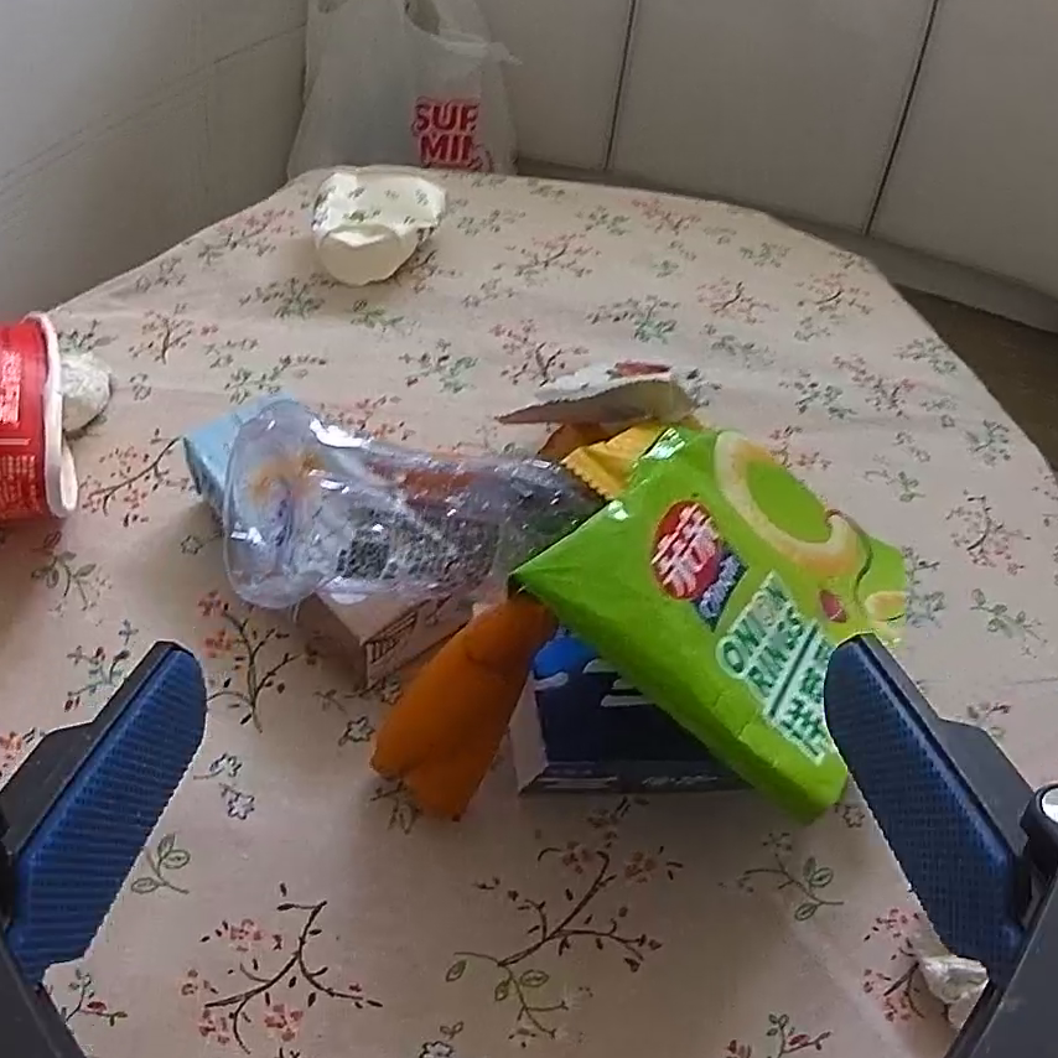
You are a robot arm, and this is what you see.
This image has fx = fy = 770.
Q1. At a constant speed, which of the orange wrapper or the crushed white paper cup would the camera reach sooner if heading straight for it?
A1. The orange wrapper.

Q2. In standard image coordinates, is the x value of the crushed white paper cup greater than half the image width?
A2. No.

Q3. In pixel coordinates with the origin at the top-left and y increasing downward, which has the larger y value: the orange wrapper or the crushed white paper cup?
A3. The orange wrapper.

